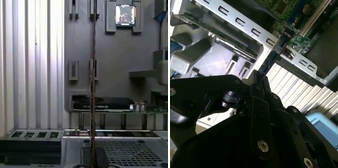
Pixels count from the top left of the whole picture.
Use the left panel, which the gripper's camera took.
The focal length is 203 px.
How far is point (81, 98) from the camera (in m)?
0.320
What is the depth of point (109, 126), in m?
0.375
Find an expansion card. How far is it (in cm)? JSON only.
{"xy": [119, 105], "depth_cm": 29.4}
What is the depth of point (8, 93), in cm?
36.4
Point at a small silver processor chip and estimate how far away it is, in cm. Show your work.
Location: (125, 15)
Edges: (125, 4), (125, 25)
Apparent size = 25 − 4 = 21 px
True size ≈ 3.5 cm
Distance from the camera = focal length × true size / apparent size = 203 × 3.5 / 21 = 33.8 cm
